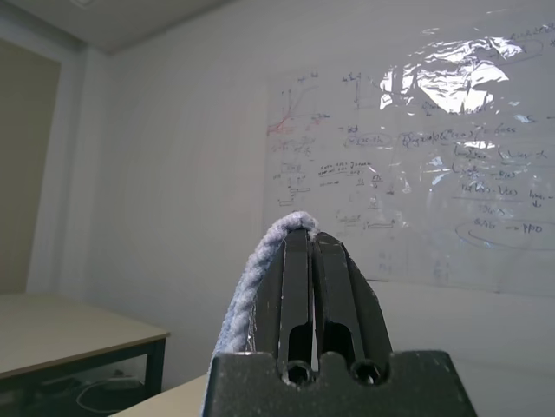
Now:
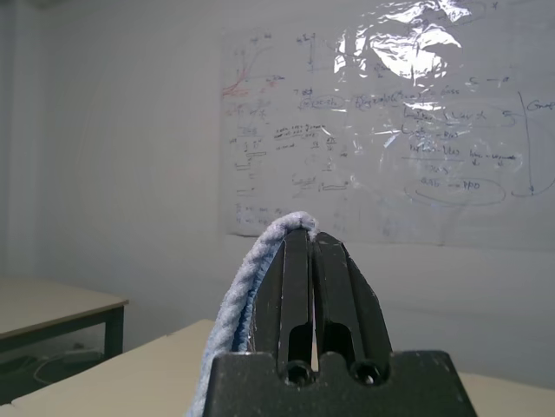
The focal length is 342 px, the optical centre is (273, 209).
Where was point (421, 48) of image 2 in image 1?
[472, 86]
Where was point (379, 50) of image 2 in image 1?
[427, 89]
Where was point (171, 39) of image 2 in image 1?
[221, 80]
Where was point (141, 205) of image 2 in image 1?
[186, 236]
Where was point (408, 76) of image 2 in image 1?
[459, 114]
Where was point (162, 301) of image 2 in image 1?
[201, 334]
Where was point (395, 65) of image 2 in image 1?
[445, 103]
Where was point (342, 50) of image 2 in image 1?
[388, 89]
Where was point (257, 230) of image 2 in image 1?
hidden
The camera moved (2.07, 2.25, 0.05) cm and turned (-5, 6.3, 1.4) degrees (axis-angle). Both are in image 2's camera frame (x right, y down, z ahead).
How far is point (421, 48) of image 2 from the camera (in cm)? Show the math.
Same point in image 1: (472, 86)
Lens distortion: small
Corrected for the turn = (472, 86) rotated by (5, -6.3, -1.4) degrees = (427, 55)
Disparity in y = 55 - 48 = 7 px, too small to triangulate
Depth ~ 108.1 cm
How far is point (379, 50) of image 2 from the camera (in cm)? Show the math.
Same point in image 1: (427, 89)
Lens distortion: small
Corrected for the turn = (427, 89) rotated by (5, -6.3, -1.4) degrees = (385, 57)
Disparity in y = 57 - 50 = 7 px, too small to triangulate
Depth ~ 114.0 cm
